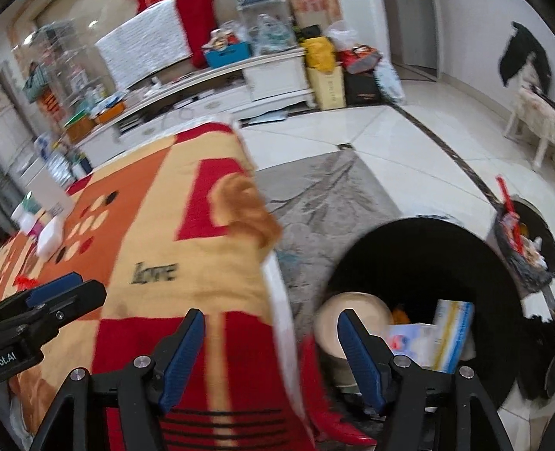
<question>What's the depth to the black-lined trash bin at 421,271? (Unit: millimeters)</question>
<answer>222 mm</answer>
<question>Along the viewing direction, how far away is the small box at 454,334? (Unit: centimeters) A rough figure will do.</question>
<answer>18 cm</answer>
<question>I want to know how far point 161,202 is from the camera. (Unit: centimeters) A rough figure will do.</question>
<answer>27 cm</answer>
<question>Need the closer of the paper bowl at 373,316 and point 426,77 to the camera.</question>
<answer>the paper bowl at 373,316</answer>
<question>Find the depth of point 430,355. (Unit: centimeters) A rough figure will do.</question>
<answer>17 cm</answer>
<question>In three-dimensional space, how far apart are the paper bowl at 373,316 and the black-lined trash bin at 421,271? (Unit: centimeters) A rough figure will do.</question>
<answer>11 cm</answer>
